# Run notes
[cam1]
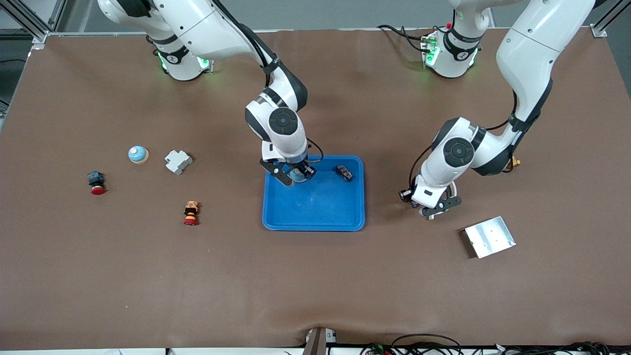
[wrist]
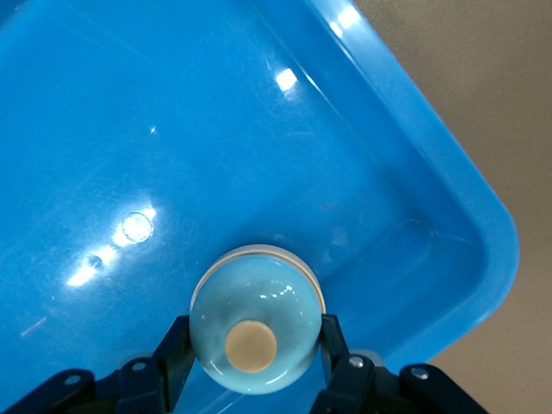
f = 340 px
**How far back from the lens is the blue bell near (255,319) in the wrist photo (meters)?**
Maybe 0.131m.

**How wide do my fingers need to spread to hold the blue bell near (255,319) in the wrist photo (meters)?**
It's about 0.056m across.

